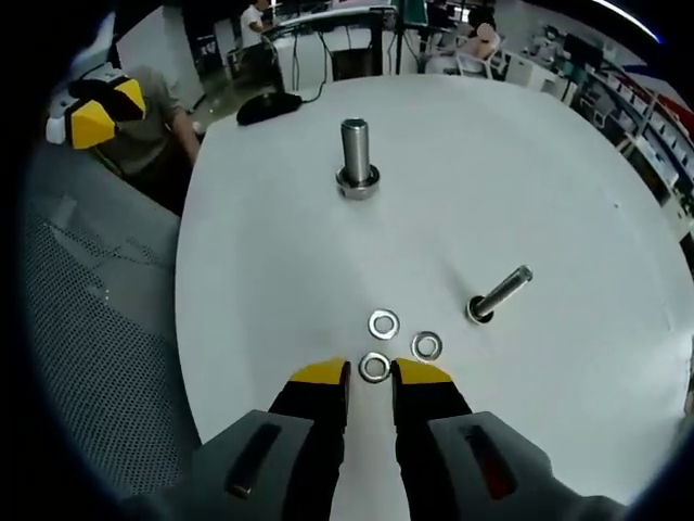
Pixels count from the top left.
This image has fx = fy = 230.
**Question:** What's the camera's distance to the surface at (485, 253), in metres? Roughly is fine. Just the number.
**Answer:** 0.16

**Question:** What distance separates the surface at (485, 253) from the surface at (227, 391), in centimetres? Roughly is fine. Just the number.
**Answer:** 21

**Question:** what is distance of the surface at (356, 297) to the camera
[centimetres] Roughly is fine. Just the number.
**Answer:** 15

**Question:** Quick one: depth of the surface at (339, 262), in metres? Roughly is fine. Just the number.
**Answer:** 0.16

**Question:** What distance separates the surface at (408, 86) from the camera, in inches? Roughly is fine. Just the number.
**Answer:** 14

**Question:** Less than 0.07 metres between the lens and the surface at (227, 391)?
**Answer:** no

